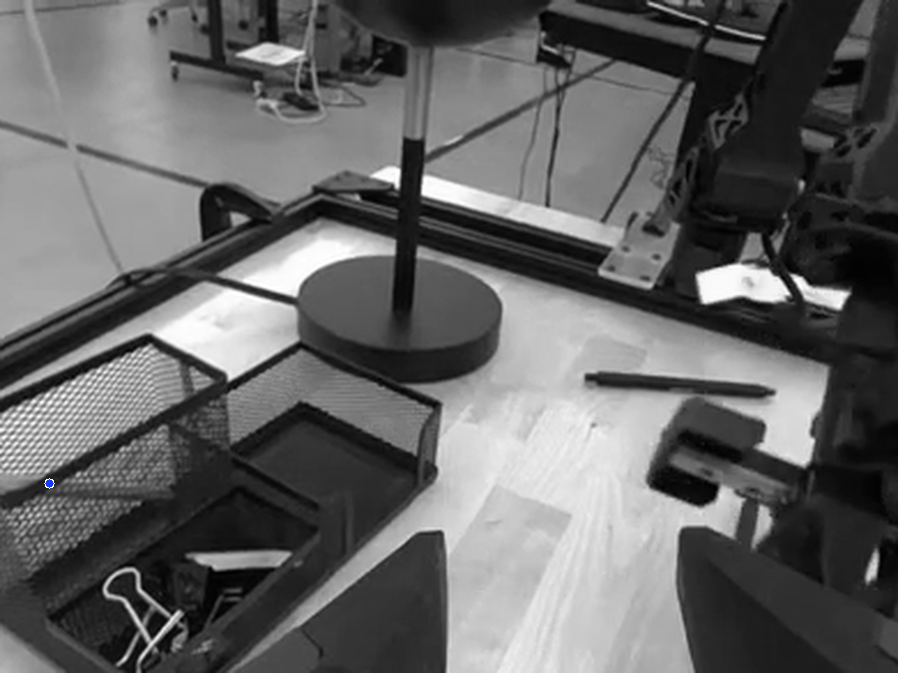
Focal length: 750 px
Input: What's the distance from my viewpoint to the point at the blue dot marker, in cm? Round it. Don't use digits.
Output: Twenty-eight centimetres.
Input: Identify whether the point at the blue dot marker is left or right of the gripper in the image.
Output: Left.
